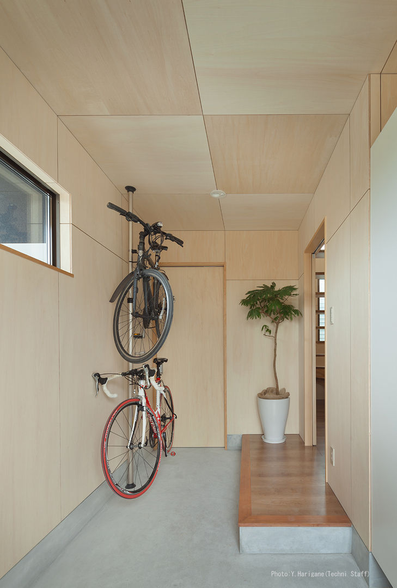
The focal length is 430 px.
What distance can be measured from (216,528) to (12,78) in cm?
290

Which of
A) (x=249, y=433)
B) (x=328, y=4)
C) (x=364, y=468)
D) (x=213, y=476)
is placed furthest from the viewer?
(x=249, y=433)

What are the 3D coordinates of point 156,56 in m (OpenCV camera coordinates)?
(-0.20, -1.11, 2.02)

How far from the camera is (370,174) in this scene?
2.14 meters

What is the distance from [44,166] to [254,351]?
336cm

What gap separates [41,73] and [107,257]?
5.10ft

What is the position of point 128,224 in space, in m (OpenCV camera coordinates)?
(-0.66, -0.66, 4.09)

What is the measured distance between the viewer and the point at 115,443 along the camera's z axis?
3576mm

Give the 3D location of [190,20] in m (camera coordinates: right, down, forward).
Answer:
(-0.03, -1.13, 1.79)

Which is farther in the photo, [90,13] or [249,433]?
[249,433]

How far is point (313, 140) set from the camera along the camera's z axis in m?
2.89

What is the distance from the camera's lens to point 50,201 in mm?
2625

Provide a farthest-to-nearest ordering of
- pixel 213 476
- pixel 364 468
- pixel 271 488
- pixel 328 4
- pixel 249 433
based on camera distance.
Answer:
pixel 249 433 > pixel 213 476 > pixel 271 488 > pixel 364 468 > pixel 328 4

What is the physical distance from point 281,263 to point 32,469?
3667 millimetres

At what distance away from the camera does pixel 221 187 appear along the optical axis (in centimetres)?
377

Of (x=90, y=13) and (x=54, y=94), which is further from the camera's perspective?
(x=54, y=94)

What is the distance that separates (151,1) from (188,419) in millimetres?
4183

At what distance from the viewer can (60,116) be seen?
101 inches

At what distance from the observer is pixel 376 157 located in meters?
2.04

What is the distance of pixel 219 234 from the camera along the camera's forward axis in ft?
16.9

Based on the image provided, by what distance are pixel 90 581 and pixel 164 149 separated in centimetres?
264

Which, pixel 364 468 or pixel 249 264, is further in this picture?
pixel 249 264

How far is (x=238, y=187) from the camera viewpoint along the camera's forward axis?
376 centimetres
